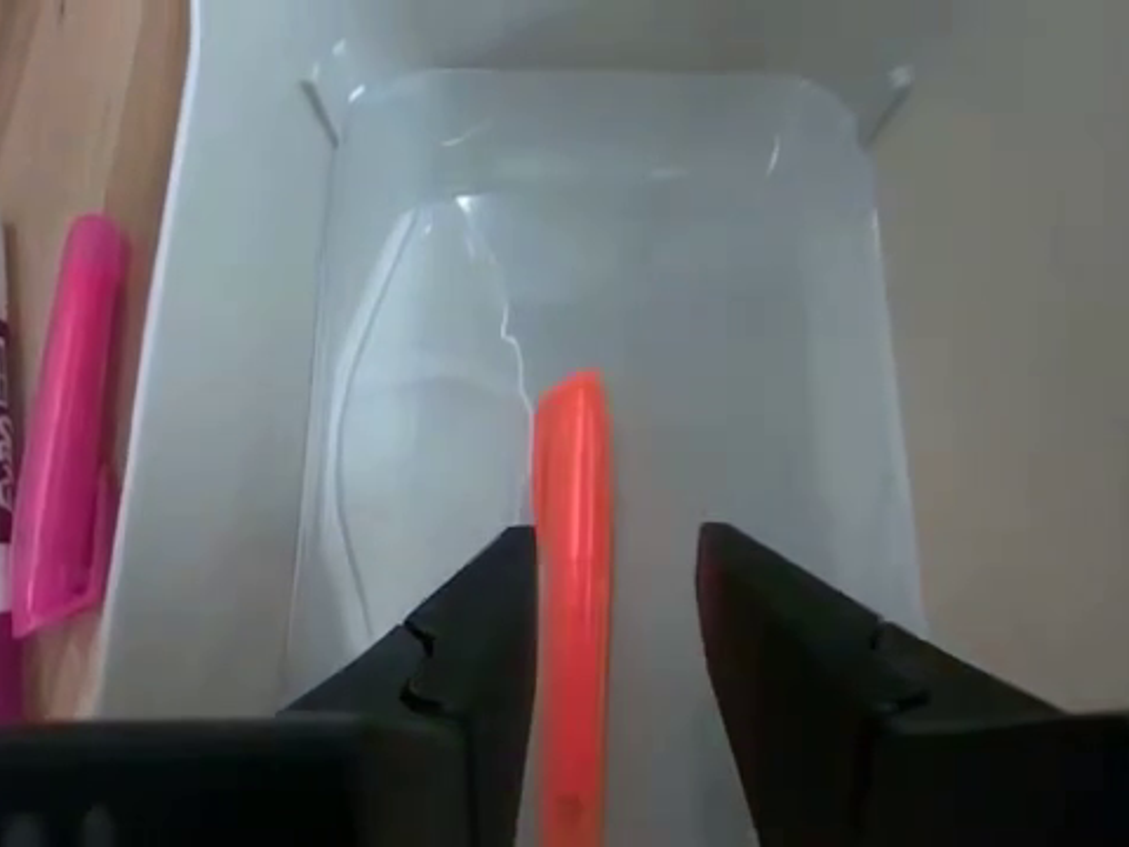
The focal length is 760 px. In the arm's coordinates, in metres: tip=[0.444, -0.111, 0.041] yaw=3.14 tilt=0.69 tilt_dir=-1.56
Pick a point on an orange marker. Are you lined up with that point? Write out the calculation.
Orange marker: pixel (570, 565)
Where the gripper would land if lowered straight down: (618, 578)
Error right in the picture: about -0.008 m
Error up in the picture: about 0.002 m
Picture right, in the arm's axes = (cos(yaw), sin(yaw)) = (cos(3.14), sin(3.14)) = (-1.000, 0.002)
Picture up, in the arm's axes = (-sin(yaw), cos(yaw)) = (-0.002, -1.000)
Move = error right * picture right + error up * picture up = -0.008 * (-1.000, 0.002) + 0.002 * (-0.002, -1.000) = (0.008, -0.002) m
New position = tip + move = (0.444, -0.111) + (0.008, -0.002) = (0.452, -0.113) m
Distance to move = sqrt(0.008^2 + (-0.002)^2) = 0.008 m
Lined up (within 0.02 m)? 0.008 < 0.02, so yes
